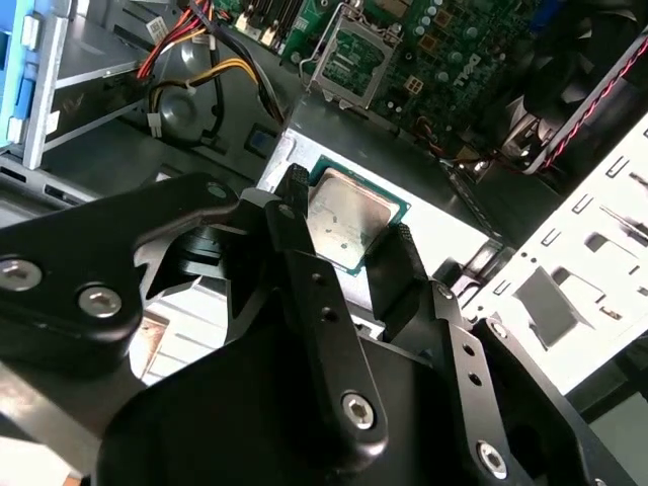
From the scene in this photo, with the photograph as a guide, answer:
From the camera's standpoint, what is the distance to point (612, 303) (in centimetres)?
44.9

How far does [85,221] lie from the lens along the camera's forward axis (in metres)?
0.077

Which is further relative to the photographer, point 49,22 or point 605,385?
point 605,385

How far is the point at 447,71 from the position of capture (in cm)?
31.1

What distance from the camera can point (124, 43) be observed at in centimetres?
30.1

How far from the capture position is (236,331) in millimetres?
98

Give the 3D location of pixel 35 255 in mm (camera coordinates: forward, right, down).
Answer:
(65, -47, 2)

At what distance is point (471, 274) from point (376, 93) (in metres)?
0.167

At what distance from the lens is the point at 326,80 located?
0.972 ft

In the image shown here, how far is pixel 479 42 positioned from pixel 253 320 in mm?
299

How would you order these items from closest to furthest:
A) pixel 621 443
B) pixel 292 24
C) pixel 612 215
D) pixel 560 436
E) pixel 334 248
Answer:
pixel 560 436 < pixel 334 248 < pixel 292 24 < pixel 612 215 < pixel 621 443

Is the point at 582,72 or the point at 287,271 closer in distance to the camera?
the point at 287,271

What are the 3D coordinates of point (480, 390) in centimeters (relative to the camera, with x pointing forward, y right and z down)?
(8.3, 3.3, 3.1)

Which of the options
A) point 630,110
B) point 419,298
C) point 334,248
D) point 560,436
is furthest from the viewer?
point 630,110

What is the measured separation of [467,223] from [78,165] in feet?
0.800

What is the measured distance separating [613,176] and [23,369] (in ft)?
0.763

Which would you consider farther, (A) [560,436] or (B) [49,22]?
(B) [49,22]

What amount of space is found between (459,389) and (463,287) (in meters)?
0.160

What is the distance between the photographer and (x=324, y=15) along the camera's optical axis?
295 mm

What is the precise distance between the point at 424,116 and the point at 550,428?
0.918 ft

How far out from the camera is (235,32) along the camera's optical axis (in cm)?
30.3

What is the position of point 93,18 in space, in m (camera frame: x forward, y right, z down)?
(0.302, -0.174, -0.169)

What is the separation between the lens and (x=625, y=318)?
0.459 meters
